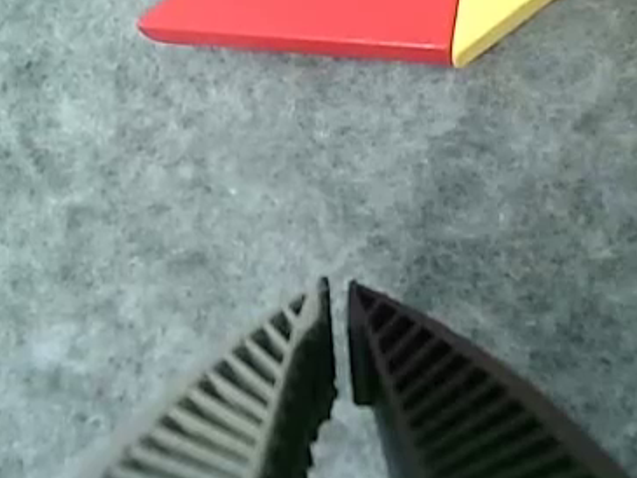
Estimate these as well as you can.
depth of the spot at pixel [629, 421]: 129mm
distance camera to the spot at pixel [264, 412]: 98mm
the spot at pixel [229, 248] camera depth: 166mm
